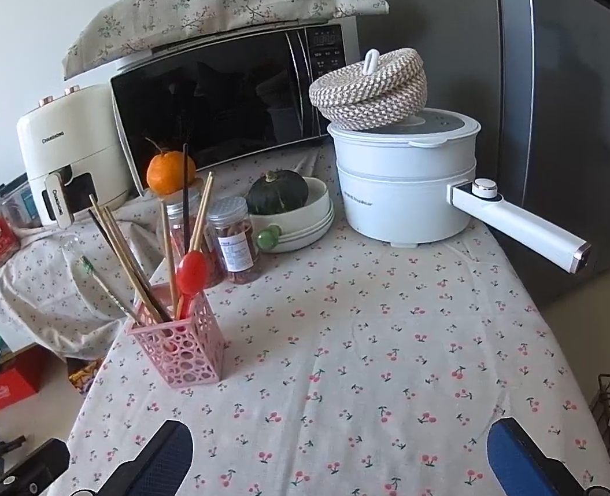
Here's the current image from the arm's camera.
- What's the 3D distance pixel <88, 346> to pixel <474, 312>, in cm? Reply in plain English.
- The 3D distance between pixel <88, 346> and pixel <474, 312> comes to 78.7 cm.
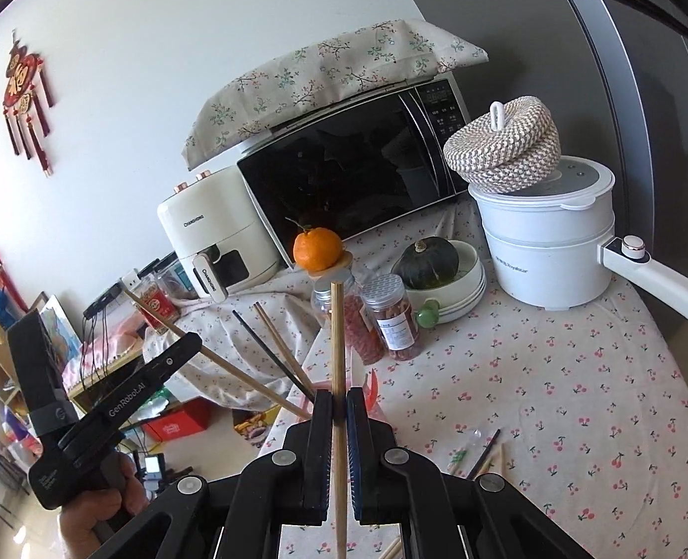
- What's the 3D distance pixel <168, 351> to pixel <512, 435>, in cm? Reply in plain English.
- The 3D distance between pixel <168, 351> and pixel <512, 435> comes to 34.3 cm.
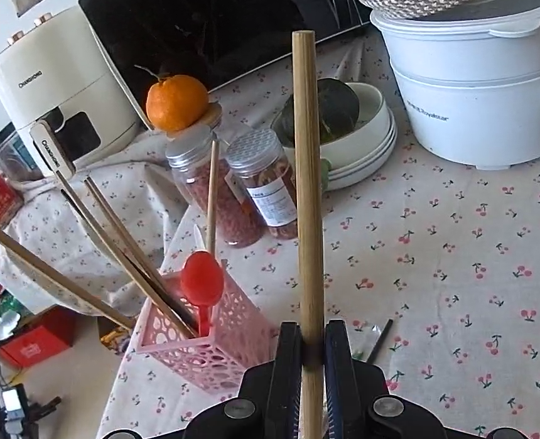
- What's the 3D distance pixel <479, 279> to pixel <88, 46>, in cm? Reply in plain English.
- The 3D distance between pixel <479, 279> and pixel <88, 46> comes to 68.0 cm.
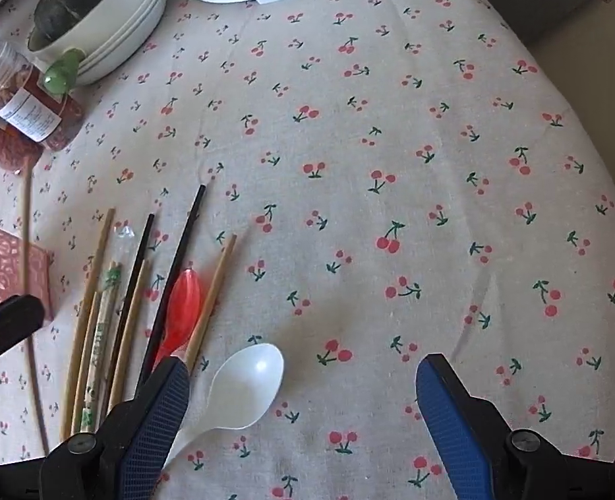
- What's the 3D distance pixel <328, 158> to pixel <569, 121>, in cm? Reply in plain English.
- The 3D distance between pixel <328, 158> and pixel <569, 121> comes to 15.1 cm.
